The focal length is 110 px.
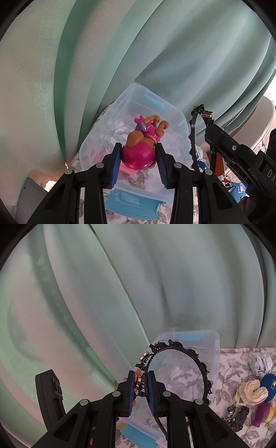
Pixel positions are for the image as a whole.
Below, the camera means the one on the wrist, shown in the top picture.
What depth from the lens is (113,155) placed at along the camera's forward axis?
9.0 centimetres

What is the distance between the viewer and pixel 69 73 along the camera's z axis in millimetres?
152

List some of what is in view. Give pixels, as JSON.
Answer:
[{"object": "green curtain", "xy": [103, 52]}, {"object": "clear plastic container", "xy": [179, 120]}]

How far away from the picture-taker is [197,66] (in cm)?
30.8

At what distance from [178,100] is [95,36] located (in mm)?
394

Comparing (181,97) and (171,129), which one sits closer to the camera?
(171,129)

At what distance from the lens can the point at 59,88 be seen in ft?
0.540

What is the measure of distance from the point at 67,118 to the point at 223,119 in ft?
2.143

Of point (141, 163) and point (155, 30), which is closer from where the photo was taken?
point (141, 163)

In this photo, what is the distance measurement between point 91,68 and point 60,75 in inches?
2.60

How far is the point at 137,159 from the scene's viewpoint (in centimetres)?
9.5

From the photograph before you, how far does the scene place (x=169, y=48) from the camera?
29.8 cm

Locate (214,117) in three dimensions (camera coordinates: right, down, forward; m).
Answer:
(0.371, -0.004, 0.420)

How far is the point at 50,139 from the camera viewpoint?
190mm

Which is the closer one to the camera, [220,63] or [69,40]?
[69,40]

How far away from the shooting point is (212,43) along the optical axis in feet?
0.757

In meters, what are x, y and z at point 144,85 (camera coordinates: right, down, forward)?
(0.025, -0.132, 0.412)

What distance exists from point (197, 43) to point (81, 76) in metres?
0.364
